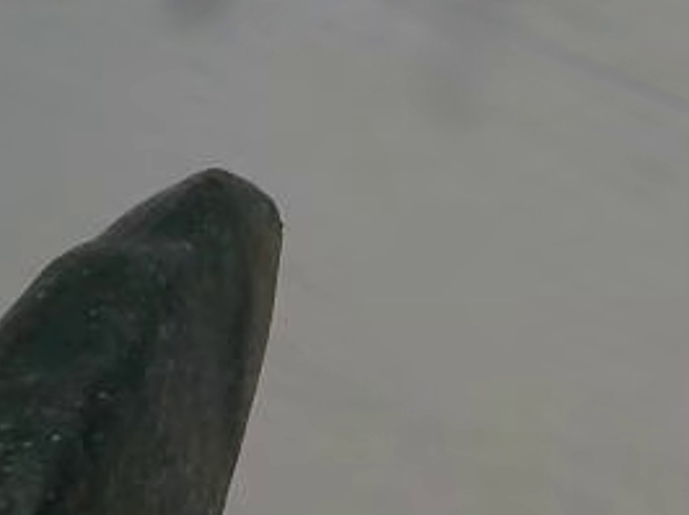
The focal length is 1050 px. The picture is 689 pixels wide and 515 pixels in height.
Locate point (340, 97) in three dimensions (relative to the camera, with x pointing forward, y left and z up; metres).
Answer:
(0.237, 0.001, 0.036)

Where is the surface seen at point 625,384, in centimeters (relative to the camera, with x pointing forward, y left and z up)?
(24.9, -6.8, -3.1)

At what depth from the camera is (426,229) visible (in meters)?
0.246

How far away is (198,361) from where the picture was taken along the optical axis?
8.4cm

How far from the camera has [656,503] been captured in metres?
0.263

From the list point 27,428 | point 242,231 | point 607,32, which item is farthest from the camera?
point 607,32

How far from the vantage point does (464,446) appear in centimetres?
27.1

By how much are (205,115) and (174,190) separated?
0.153m

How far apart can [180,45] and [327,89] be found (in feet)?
0.117

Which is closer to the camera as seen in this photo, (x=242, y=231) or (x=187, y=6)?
(x=242, y=231)

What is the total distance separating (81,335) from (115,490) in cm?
1.0

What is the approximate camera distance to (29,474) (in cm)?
6.5

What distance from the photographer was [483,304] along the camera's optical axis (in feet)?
0.821

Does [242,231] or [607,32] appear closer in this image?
[242,231]

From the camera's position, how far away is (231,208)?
0.097m

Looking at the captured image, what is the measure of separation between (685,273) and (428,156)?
6.5 cm

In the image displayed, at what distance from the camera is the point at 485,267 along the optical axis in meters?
0.246

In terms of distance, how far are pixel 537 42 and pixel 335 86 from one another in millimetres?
47

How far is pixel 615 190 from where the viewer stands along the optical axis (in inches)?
8.94

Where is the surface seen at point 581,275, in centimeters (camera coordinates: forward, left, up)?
(23.9, -5.5, -0.4)

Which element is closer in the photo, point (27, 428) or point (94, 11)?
point (27, 428)

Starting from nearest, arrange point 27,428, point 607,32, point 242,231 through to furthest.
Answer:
point 27,428, point 242,231, point 607,32

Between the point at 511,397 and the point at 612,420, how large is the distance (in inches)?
1.01
